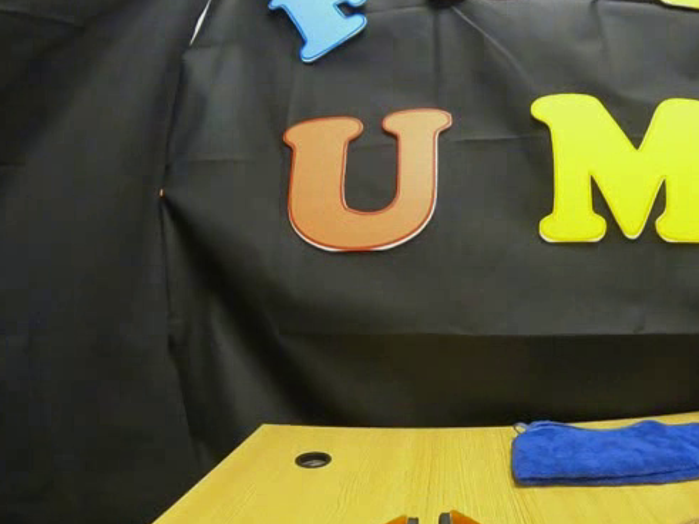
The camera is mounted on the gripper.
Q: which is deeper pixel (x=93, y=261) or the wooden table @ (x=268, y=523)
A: Pixel (x=93, y=261).
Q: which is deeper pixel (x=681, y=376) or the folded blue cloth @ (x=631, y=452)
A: Pixel (x=681, y=376).
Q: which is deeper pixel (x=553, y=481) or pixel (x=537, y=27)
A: Pixel (x=537, y=27).
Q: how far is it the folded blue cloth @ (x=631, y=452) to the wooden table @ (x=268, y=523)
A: 18.3 in.
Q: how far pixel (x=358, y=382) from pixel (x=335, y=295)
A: 6.8 in.
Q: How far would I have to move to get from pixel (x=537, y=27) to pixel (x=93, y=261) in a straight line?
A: 36.8 in.
